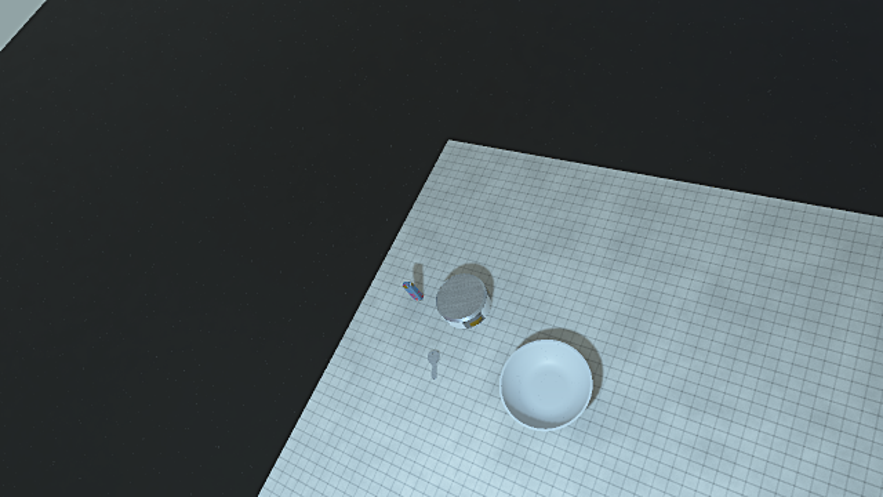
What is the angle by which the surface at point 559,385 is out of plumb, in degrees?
90°.
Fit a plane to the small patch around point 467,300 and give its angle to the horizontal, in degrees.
0°.
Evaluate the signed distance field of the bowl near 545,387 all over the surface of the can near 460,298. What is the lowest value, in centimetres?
8.8 cm.
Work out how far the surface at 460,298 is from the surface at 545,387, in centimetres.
19.0 cm.
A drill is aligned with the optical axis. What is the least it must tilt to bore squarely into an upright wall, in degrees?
54°.
